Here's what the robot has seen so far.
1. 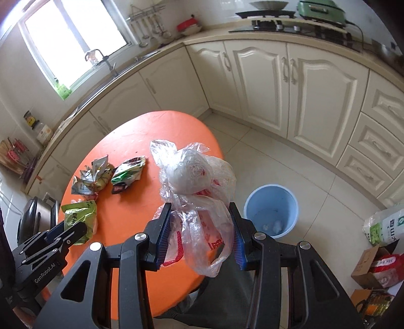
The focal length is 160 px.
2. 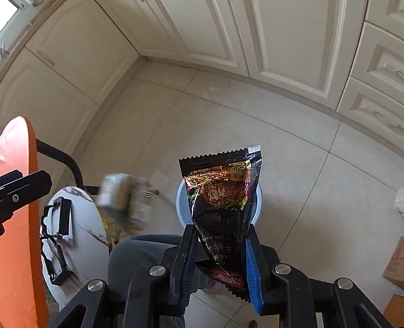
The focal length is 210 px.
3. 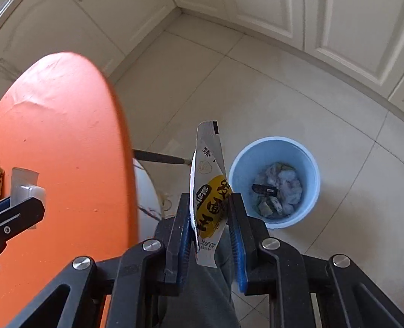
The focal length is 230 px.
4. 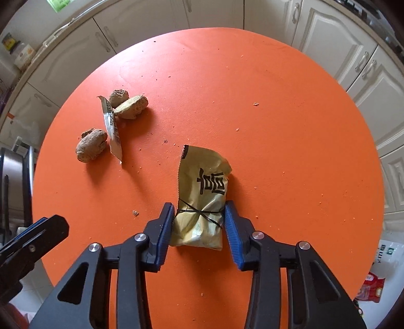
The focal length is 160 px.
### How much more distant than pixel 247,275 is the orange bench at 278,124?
approximately 3.3 cm

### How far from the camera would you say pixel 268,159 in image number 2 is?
approximately 78.6 cm

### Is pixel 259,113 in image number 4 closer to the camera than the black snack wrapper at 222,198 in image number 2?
no

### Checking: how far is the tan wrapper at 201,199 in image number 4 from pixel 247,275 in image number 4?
approximately 7.6 cm

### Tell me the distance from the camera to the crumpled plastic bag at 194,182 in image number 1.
approximately 9.8 cm

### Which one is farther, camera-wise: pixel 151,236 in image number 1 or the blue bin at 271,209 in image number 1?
the blue bin at 271,209 in image number 1

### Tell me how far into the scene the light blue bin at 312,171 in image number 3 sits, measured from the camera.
approximately 55.5 cm

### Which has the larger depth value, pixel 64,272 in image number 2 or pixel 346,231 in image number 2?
pixel 346,231 in image number 2

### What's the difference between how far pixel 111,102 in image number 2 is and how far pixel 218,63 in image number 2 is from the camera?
approximately 33.2 cm

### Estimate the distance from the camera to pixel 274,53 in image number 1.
approximately 52.3 cm

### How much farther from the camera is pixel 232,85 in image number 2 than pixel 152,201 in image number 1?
70.4 cm

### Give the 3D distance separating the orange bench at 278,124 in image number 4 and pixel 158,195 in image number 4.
approximately 12.6 cm

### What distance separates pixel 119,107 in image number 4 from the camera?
approximately 14.8 cm

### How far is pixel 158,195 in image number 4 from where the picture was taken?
approximately 12.9 cm

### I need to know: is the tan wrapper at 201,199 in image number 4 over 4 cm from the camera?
yes

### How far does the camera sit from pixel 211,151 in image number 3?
approximately 10.0 cm

